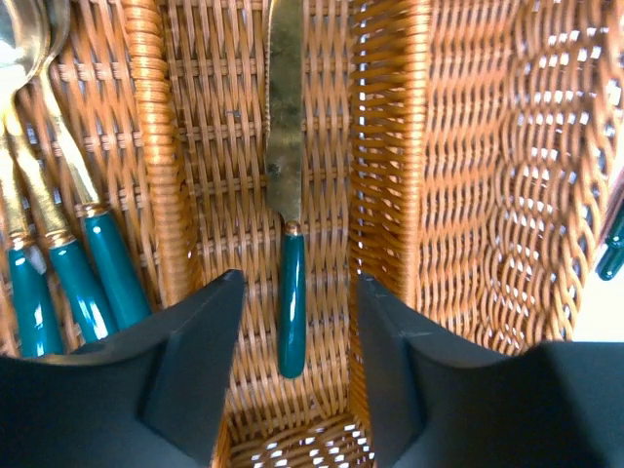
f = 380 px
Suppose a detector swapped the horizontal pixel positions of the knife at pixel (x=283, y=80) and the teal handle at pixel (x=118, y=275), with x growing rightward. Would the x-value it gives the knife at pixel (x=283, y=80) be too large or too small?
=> too small
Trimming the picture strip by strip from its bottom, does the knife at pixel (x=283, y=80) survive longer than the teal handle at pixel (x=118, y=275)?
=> yes
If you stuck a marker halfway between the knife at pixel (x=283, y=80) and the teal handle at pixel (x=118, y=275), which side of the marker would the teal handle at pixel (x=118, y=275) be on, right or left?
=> left
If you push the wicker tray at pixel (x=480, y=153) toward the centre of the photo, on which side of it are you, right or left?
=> right
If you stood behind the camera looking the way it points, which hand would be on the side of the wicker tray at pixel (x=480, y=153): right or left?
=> right
